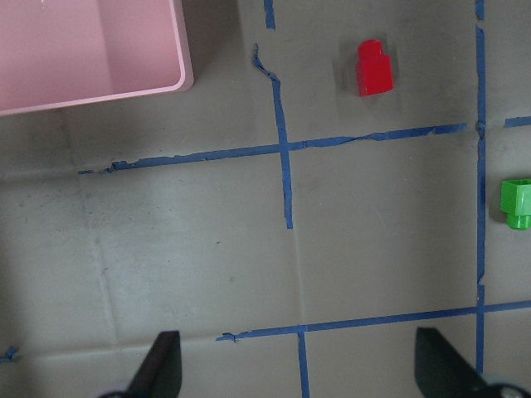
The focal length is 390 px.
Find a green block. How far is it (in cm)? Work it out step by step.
Location: (516, 204)
Endpoints: (515, 179), (515, 229)
Apparent span = 229 − 179 = 50 px
True span ≈ 6.0 cm
Depth = focal length × true span / apparent span = 390 × 6.0 / 50 = 46.8 cm
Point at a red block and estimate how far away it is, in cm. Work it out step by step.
Location: (373, 69)
Endpoints: (370, 40), (377, 93)
Apparent span = √((377 − 370)² + (93 − 40)²) = 53 px
True span ≈ 6.0 cm
Depth = focal length × true span / apparent span = 390 × 6.0 / 53 = 44.2 cm
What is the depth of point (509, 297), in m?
0.507
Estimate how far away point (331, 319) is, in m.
0.510
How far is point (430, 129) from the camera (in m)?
0.462
